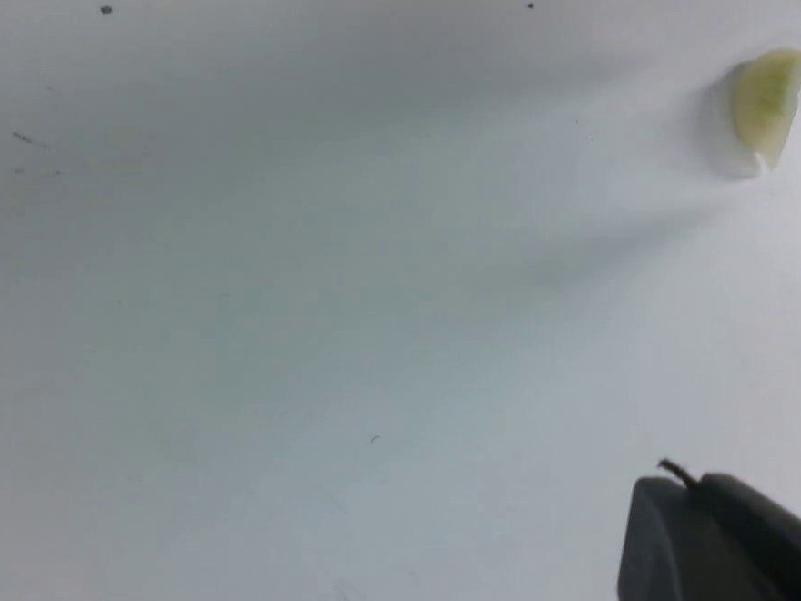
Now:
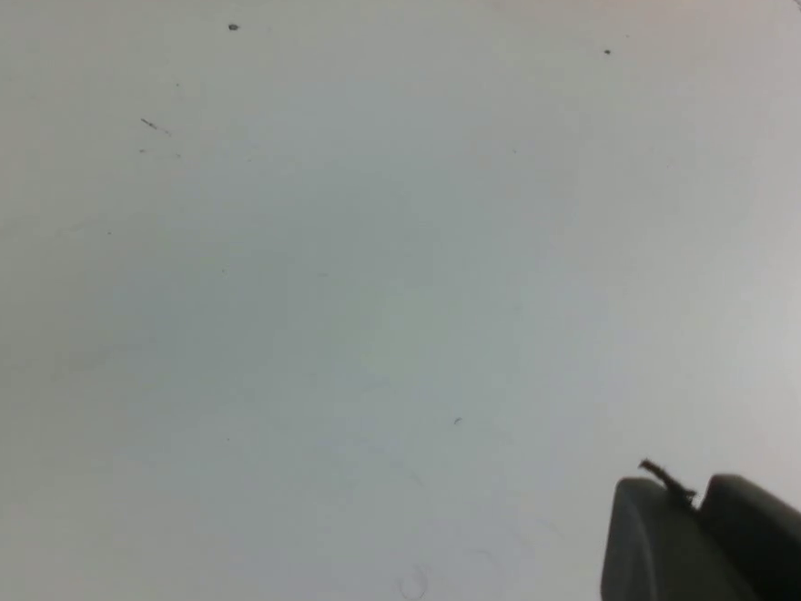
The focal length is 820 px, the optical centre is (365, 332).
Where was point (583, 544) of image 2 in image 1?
[496, 551]
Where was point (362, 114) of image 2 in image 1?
[257, 108]
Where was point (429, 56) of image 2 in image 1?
[328, 30]
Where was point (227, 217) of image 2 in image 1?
[116, 241]
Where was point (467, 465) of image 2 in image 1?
[381, 485]
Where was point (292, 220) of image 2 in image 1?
[188, 239]
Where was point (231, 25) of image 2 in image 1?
[105, 7]
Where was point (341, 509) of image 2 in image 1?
[257, 540]
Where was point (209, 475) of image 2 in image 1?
[121, 520]
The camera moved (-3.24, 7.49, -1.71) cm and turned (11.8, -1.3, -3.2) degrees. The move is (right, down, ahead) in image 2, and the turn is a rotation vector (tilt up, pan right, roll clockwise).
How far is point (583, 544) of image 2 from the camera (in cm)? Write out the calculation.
In image 1: (496, 551)
Lens distortion: small
Without the rotation = (496, 551) rotated by (-11.8, 1.3, 3.2) degrees = (508, 755)
Disparity in y = 755 - 544 = 211 px
Pixels from centre = 755 - 332 = 423 px
Depth = (focal length * move down - pixels from centre * move ahead) / disparity = (820 * 7.49 - 423 * (-1.71)) / 211 = (6141.8 - (-723.33)) / 211 = 6865.13 / 211 = 32.5 cm
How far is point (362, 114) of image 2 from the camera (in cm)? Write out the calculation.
In image 1: (257, 108)
Lens distortion: small
Without the rotation = (257, 108) rotated by (-11.8, 1.3, 3.2) degrees = (287, 278)
Disparity in y = 278 - 114 = 164 px
Pixels from centre = 278 - 332 = -54 px
Depth = (focal length * move down - pixels from centre * move ahead) / disparity = (820 * 7.49 - (-54) * (-1.71)) / 164 = (6141.8 - 92.34) / 164 = 6049.46 / 164 = 36.9 cm
